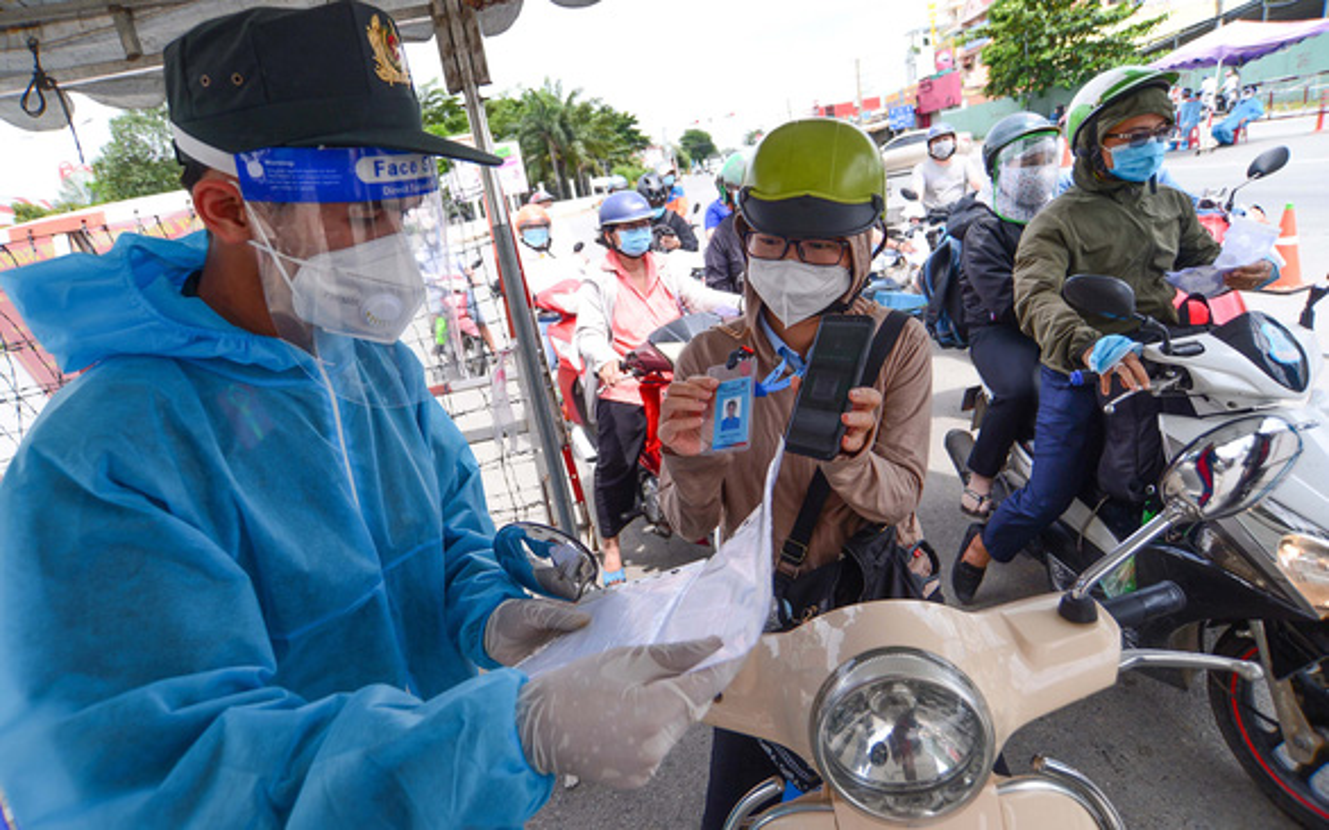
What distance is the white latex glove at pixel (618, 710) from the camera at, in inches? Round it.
24 in
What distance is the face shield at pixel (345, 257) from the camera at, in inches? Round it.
34 in
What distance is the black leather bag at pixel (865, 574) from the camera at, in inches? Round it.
46 in
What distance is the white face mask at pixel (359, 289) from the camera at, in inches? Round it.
34 in
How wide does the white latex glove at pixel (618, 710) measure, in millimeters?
96 mm
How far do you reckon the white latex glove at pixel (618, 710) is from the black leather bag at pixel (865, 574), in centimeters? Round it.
64 cm
